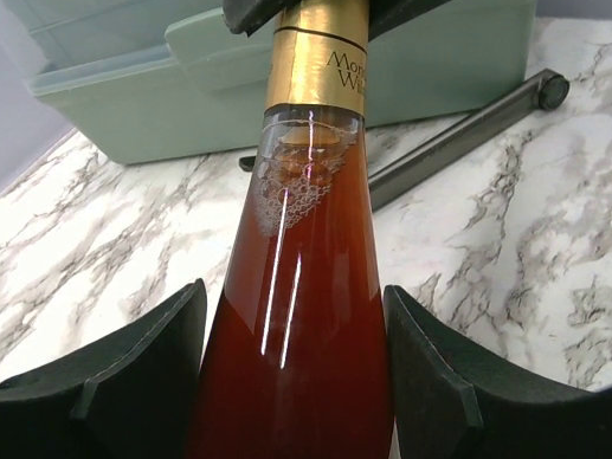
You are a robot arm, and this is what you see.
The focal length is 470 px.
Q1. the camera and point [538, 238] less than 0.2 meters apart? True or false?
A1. false

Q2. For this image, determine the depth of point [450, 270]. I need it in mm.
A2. 295 millimeters

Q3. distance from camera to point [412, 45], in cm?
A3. 32.8 centimeters

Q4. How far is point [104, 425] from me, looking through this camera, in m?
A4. 0.074 meters

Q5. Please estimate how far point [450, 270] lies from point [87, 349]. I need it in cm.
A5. 24.4 centimeters

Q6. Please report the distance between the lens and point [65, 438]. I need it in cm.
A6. 6.3 centimeters

